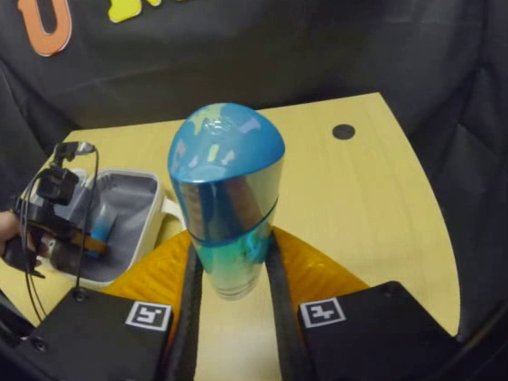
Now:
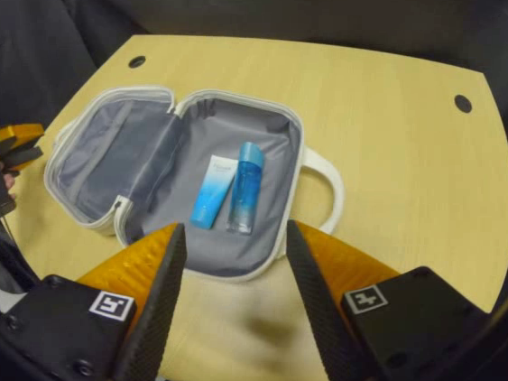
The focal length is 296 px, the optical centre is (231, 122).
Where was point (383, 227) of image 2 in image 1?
hidden
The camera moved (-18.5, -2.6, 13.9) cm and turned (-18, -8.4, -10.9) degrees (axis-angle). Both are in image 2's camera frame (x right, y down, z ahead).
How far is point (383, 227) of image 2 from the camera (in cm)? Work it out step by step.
Match in image 1: hidden, so can't triangulate
Depth by eye ~ 34.6 cm
